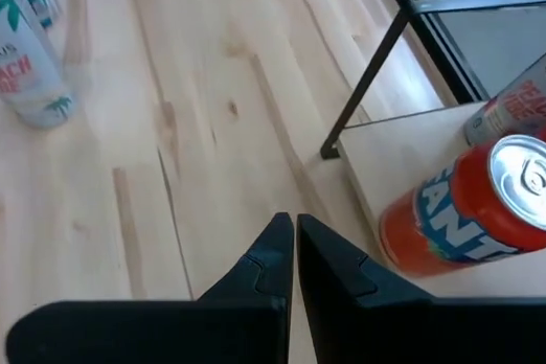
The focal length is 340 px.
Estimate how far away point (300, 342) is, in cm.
27.7
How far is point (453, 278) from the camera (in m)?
0.275
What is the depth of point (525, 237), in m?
0.166
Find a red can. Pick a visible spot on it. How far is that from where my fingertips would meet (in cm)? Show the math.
Where the fingertips would meet: at (302, 231), depth ~ 10.9 cm
Red can: at (499, 205), depth ~ 16.7 cm
Ahead = object depth - fingertip depth = 16.7 - 10.9 = 5.8 cm
Right of the fingertips ~ 10.3 cm
Down from the fingertips ~ -0.2 cm
Straight-line distance = sqrt(ahead**2 + right**2 + down**2) = sqrt(5.8**2 + 10.3**2 + (-0.2)**2) = 11.8 cm
